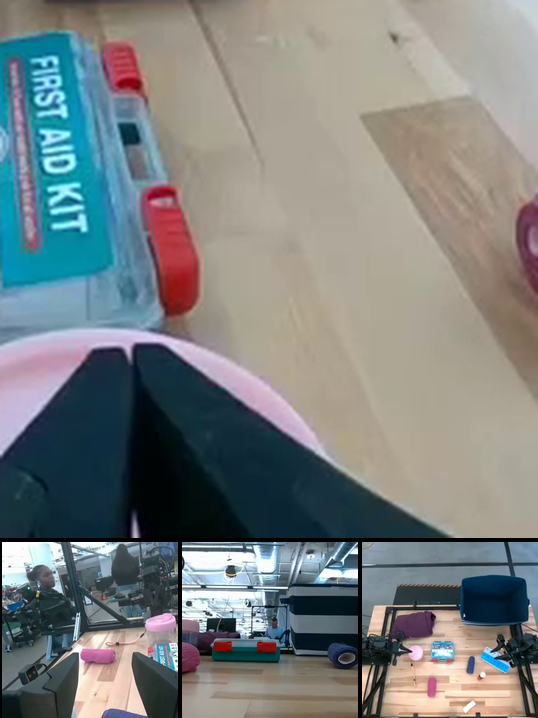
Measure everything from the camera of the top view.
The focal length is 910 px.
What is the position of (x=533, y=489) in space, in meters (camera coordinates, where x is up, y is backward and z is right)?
(-0.060, -0.275, 0.070)

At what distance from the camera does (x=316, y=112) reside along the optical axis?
39.4cm

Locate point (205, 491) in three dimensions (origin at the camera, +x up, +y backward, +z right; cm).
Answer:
(-1.8, -7.3, -0.5)

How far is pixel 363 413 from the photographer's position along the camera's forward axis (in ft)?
0.945

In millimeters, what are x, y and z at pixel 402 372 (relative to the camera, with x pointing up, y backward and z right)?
(-32, -300, 39)

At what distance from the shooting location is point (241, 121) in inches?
15.37

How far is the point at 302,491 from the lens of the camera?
72 mm

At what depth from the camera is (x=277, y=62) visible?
0.421m

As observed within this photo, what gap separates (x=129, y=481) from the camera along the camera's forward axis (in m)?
0.077

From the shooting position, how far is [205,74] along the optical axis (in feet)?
1.359

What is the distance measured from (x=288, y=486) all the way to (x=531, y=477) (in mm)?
220

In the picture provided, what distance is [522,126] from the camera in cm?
38.8

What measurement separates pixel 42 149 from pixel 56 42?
0.064m

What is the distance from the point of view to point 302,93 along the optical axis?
15.89 inches

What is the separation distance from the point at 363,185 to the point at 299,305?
0.222 ft
